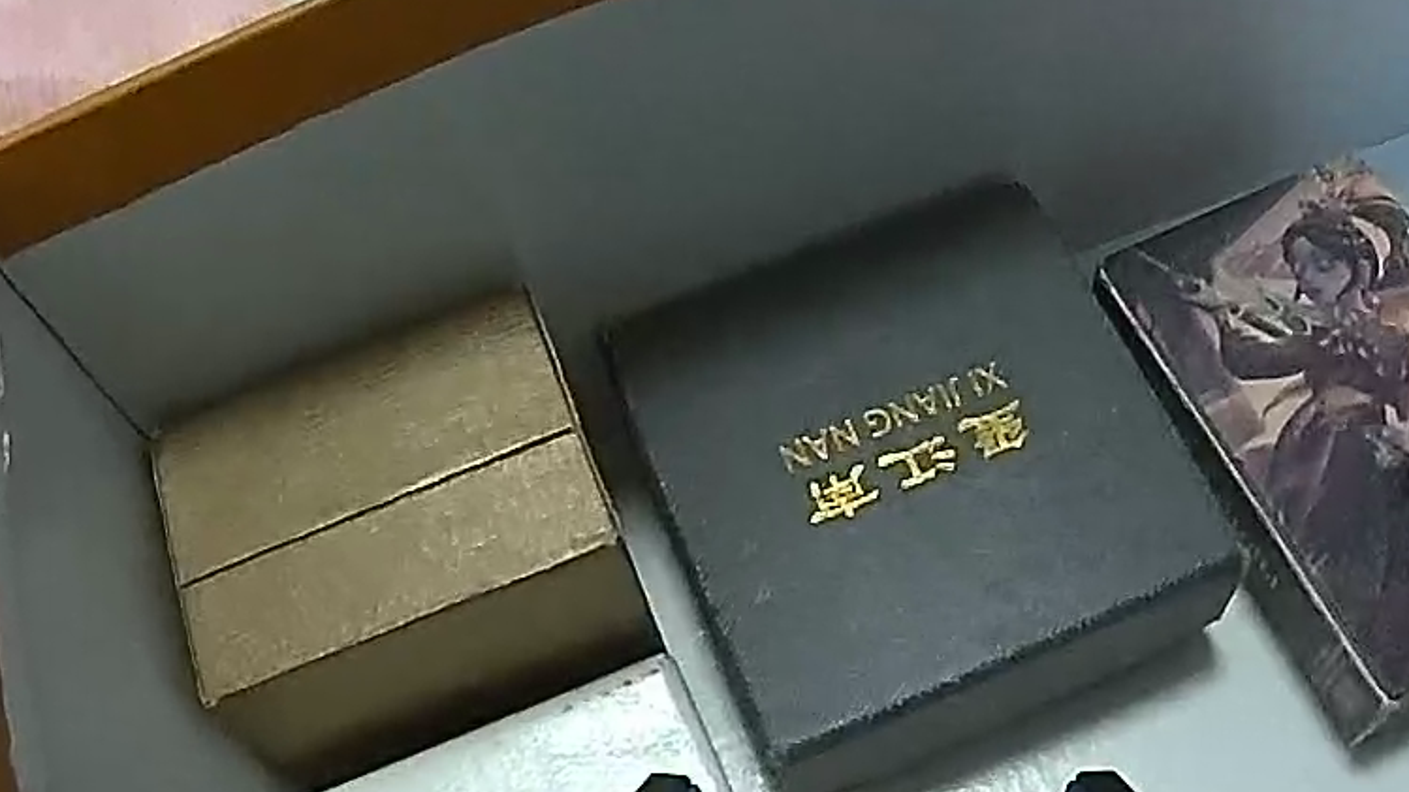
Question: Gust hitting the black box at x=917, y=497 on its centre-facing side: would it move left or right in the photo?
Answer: Right

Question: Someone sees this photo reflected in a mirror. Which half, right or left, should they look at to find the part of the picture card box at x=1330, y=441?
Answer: Left

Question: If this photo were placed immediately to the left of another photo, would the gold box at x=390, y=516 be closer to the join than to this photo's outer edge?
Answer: No

